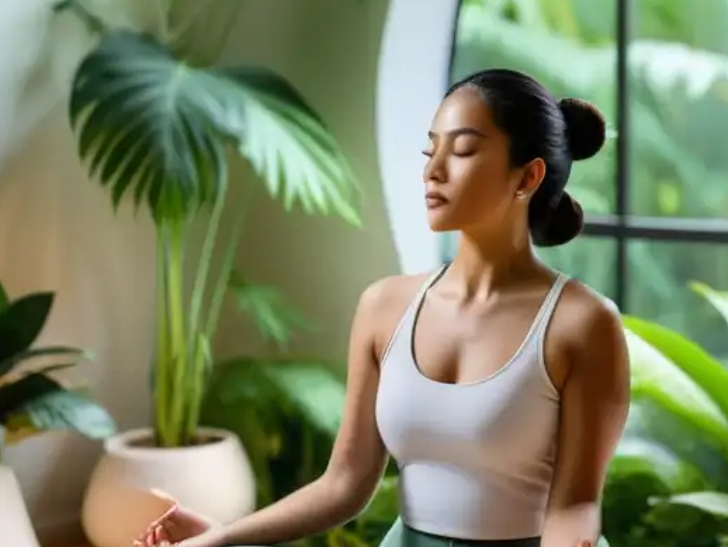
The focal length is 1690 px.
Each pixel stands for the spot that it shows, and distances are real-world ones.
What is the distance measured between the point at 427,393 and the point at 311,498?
257mm

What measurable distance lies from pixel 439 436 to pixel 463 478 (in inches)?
2.6

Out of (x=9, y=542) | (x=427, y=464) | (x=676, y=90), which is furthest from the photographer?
(x=676, y=90)

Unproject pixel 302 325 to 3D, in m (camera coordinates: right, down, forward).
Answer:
(-0.14, 0.12, 3.92)

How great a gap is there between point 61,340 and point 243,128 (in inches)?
29.5

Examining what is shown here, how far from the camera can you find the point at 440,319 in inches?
95.5

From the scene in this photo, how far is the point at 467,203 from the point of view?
233 cm

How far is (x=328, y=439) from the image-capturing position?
12.7 feet

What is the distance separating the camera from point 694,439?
139 inches

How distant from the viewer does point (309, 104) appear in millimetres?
4008

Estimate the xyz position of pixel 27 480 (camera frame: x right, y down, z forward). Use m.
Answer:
(-0.76, 0.46, 3.89)

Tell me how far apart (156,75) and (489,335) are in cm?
141

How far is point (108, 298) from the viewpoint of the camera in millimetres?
4032

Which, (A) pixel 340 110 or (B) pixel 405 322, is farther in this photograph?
(A) pixel 340 110

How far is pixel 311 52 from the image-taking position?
4.02 metres

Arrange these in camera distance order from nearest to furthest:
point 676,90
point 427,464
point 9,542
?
point 427,464 < point 9,542 < point 676,90

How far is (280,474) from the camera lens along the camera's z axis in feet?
13.2

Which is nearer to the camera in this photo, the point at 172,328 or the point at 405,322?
the point at 405,322

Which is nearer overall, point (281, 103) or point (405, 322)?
point (405, 322)

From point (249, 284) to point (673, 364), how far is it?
3.35 ft

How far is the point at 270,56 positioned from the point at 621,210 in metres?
0.93

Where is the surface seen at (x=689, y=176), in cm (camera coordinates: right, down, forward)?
(78, -23, 400)

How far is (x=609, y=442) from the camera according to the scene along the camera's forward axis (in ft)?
7.50
